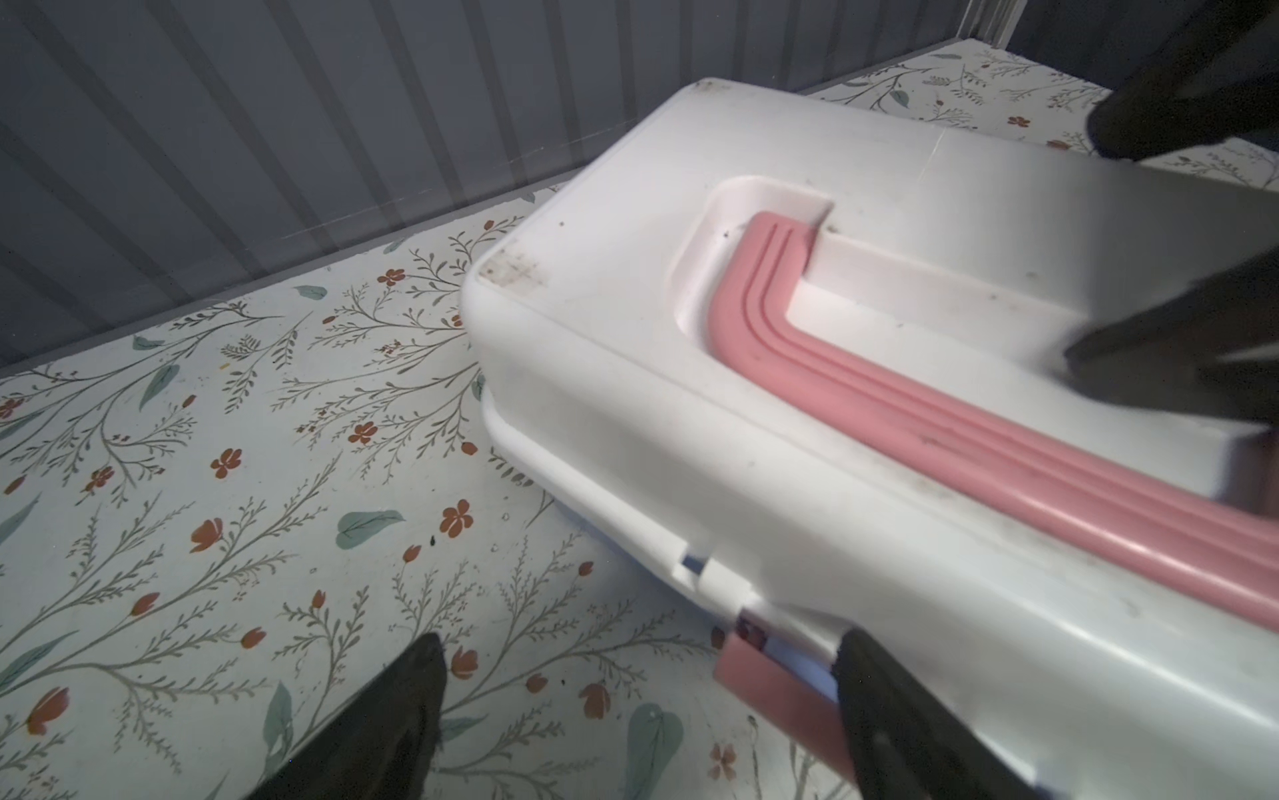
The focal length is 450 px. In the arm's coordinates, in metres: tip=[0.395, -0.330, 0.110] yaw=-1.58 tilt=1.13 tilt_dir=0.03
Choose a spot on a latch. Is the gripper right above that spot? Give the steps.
Latch: pixel (768, 685)
Spot straight below the gripper: (658, 710)
Offset right in the picture: about 0.030 m
Offset up in the picture: about -0.003 m
Picture right, in the arm's axes = (cos(yaw), sin(yaw)) = (cos(-1.58), sin(-1.58)) = (-0.009, -1.000)
Picture up, in the arm's axes = (-sin(yaw), cos(yaw)) = (1.000, -0.009)
Move = offset right * picture right + offset up * picture up = 0.030 * (-0.009, -1.000) + (-0.003) * (1.000, -0.009) = (-0.003, -0.030) m
New position = tip + move = (0.395, -0.330) + (-0.003, -0.030) = (0.392, -0.360) m
Length of the move = sqrt((-0.003)^2 + (-0.030)^2) = 0.030 m
Lined up (within 0.02 m)? 0.030 >= 0.02, so no
